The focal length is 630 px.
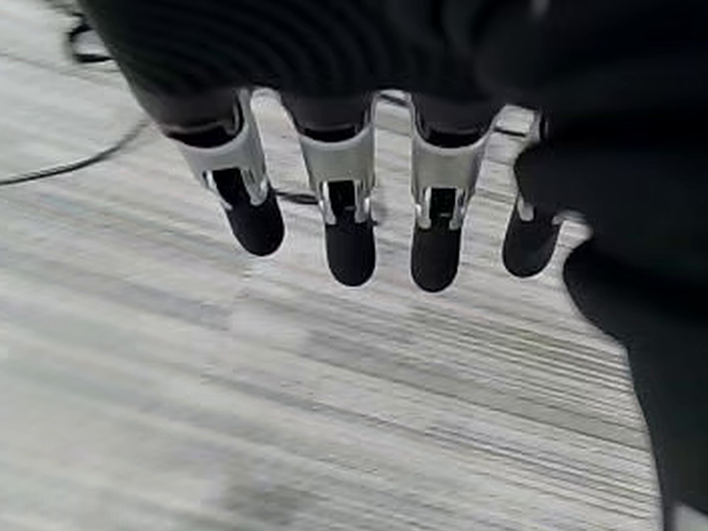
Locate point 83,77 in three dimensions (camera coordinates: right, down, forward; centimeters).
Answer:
(-31.3, -21.3, 81.3)

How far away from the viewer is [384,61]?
8.3cm

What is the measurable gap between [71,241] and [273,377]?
26.1 cm

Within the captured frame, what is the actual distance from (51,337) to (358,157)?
1.885 ft

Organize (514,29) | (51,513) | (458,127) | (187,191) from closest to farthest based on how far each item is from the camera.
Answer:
(514,29)
(458,127)
(51,513)
(187,191)

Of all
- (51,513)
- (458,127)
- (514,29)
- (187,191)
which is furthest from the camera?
(187,191)

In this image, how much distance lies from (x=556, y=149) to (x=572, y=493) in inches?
23.23

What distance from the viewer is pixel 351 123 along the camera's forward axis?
5.66 inches

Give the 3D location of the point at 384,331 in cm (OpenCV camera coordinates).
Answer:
(3.2, 7.0, 65.5)

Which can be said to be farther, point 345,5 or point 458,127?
point 458,127

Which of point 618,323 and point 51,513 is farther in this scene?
point 51,513

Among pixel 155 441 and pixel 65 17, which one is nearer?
pixel 155 441

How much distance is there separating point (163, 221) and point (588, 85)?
2.270ft

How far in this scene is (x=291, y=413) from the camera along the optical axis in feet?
1.995

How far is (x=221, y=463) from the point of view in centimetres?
58.2

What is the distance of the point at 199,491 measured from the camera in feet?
1.866

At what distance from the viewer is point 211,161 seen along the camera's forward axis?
0.515 ft

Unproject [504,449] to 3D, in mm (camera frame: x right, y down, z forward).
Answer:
(149, 183, 595)

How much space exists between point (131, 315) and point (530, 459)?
0.427 meters

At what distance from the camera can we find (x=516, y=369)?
2.091 feet

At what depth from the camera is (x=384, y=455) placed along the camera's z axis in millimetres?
589

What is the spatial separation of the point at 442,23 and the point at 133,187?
2.337 ft

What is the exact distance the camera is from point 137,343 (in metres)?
0.641
